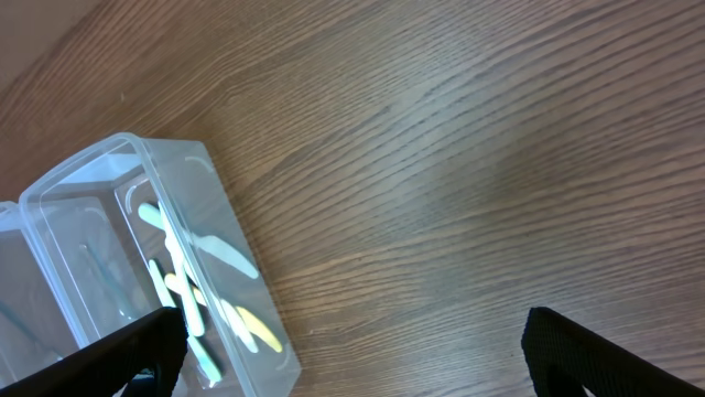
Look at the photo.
[request] farther from camera: the spot at pixel column 217, row 254 or the spot at pixel column 534, row 180?
[reply] spot at pixel column 217, row 254
[request] Between the spot at pixel column 196, row 99 and the spot at pixel column 275, row 242, what's the distance? In cm, please. A rough figure will do. Leave out the unit.
[reply] 18
[request] depth from camera for the spot at pixel column 575, row 156
In cm, please. A rough figure will do. Leave out the unit.
[reply] 29
